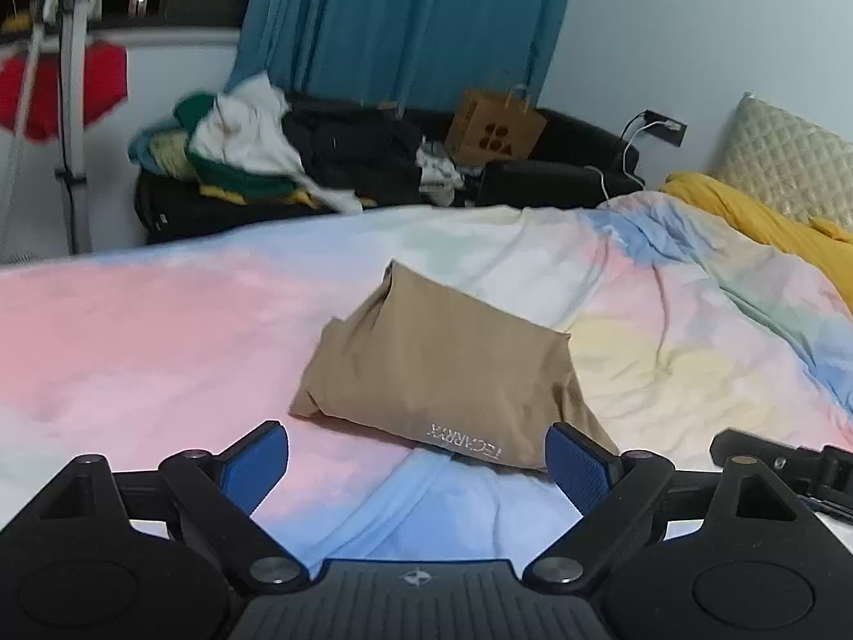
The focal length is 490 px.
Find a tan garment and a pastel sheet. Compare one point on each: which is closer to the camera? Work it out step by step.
Tan garment: at (446, 364), depth ~ 42.0 cm
Pastel sheet: at (89, 341), depth ~ 37.8 cm
Depths: 37.8 < 42.0
Answer: pastel sheet
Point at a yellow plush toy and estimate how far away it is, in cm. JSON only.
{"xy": [802, 245], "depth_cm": 92.3}
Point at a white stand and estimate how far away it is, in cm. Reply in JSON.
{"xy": [69, 76], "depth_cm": 70.0}
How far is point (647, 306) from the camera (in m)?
0.707
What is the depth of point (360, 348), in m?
0.406
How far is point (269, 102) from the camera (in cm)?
116.6
